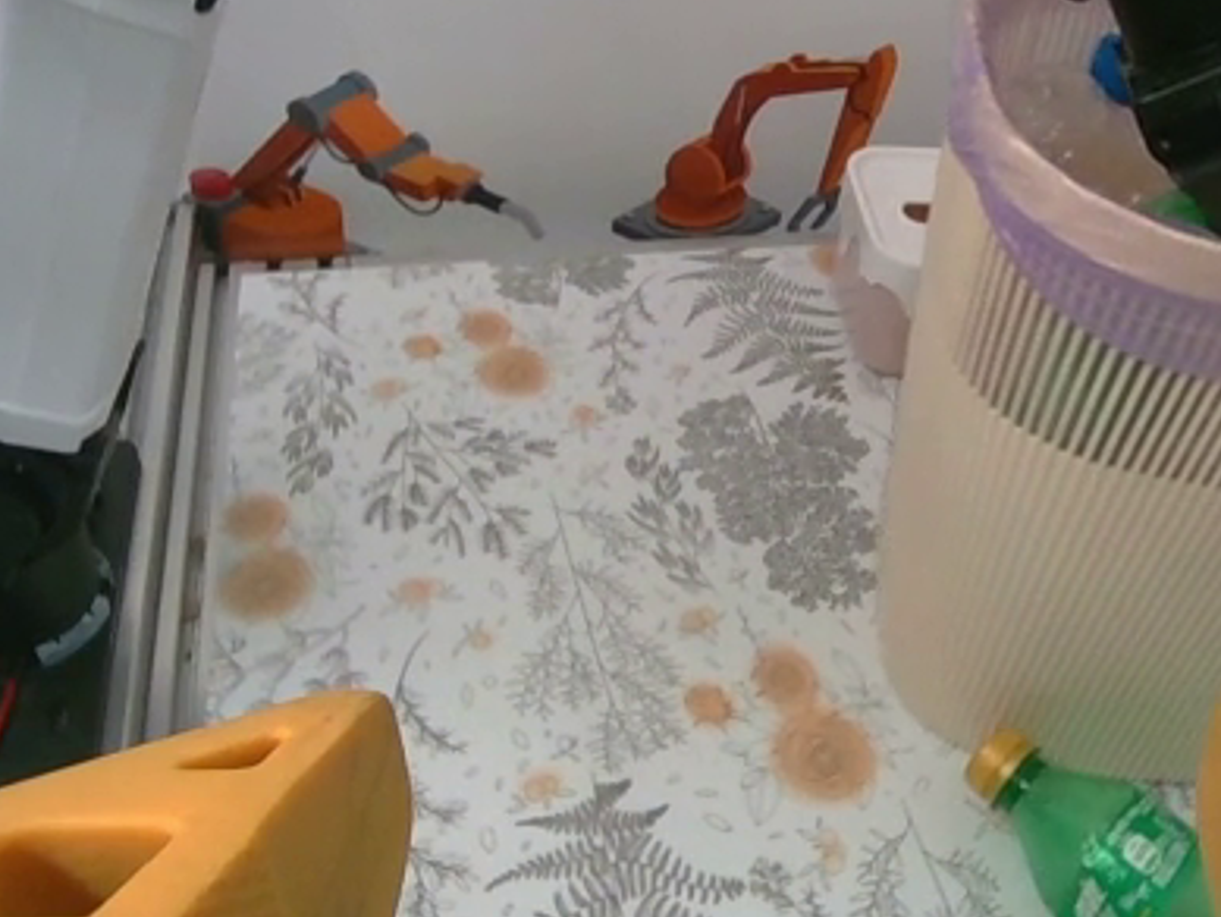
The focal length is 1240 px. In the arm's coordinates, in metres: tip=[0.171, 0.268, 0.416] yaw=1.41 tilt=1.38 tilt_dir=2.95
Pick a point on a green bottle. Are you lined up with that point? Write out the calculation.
Green bottle: pixel (1128, 871)
Going straight down, the gripper lands: below the picture
Offset right in the picture ≈ 0.183 m
Offset up in the picture ≈ 0.182 m
Picture right, in the arm's axes = (cos(yaw), sin(yaw)) = (cos(1.41), sin(1.41)) = (0.160, 0.987)
Picture up, in the arm's axes = (-sin(yaw), cos(yaw)) = (-0.987, 0.160)
Move = offset right * picture right + offset up * picture up = 0.183 * (0.160, 0.987) + 0.182 * (-0.987, 0.160) = (-0.150, 0.210) m
Target = tip + move = (0.171, 0.268) + (-0.150, 0.210) = (0.021, 0.478) m
Length of the move = sqrt((-0.150)^2 + 0.210^2) = 0.258 m
Lined up (within 0.02 m)? 0.258 >= 0.02, so no
